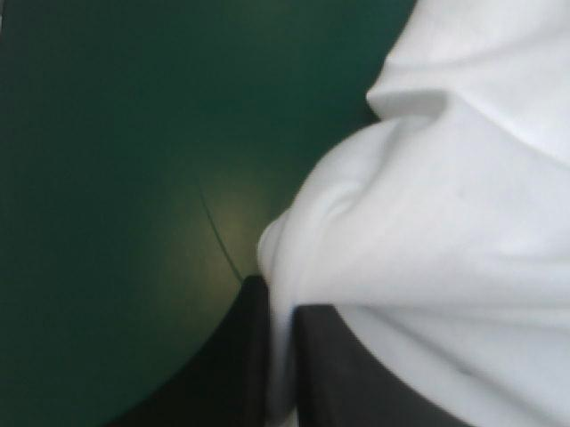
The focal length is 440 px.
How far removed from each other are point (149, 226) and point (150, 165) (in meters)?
0.034

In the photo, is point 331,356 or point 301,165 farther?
point 301,165

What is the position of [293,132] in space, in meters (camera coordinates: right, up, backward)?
(0.006, 0.030, -0.225)

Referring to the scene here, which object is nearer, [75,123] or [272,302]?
[272,302]

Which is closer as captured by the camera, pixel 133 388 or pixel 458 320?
pixel 458 320

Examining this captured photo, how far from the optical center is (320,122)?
0.723 feet

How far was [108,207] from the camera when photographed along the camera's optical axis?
0.251m

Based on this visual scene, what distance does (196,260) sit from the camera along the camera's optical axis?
0.236 m

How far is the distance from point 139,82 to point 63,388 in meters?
0.178

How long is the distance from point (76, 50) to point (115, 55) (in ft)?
0.088

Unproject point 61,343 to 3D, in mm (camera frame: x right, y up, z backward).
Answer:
(-126, -87, -254)

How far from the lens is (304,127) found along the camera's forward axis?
0.223 m

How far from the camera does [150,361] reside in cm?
24.0

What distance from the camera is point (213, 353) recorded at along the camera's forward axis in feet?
0.260

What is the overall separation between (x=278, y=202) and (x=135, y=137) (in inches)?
3.57

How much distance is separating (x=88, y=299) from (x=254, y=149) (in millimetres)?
128

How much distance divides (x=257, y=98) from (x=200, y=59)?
40mm

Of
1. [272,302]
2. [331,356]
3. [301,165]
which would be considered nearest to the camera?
[331,356]

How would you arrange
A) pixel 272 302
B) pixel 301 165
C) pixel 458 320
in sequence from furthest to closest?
pixel 301 165, pixel 458 320, pixel 272 302

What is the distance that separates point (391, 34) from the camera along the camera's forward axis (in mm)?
212

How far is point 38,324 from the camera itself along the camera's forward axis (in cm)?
25.9

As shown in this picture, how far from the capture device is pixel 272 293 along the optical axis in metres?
0.109

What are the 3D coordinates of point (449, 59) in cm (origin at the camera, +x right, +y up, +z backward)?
(6.9, 5.5, -18.3)
